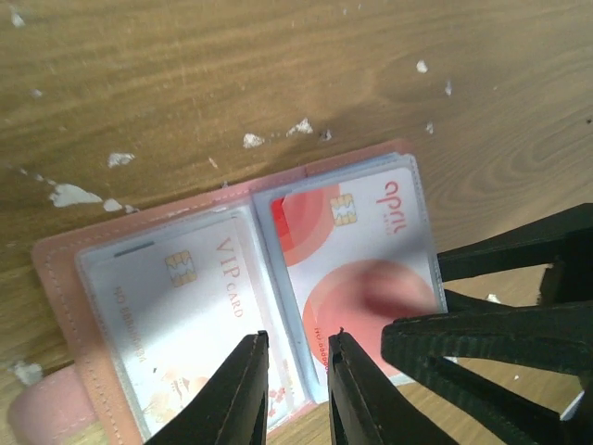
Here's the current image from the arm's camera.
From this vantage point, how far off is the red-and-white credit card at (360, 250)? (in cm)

Roughly 14 cm from the viewpoint.

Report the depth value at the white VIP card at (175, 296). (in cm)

It's roughly 13 cm from the lens.

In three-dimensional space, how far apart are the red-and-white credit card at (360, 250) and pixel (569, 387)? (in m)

Estimated: 0.26 m.

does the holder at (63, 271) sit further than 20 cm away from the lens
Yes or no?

no

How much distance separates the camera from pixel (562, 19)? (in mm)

Depth: 249 mm.

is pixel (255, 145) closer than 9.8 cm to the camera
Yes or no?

no

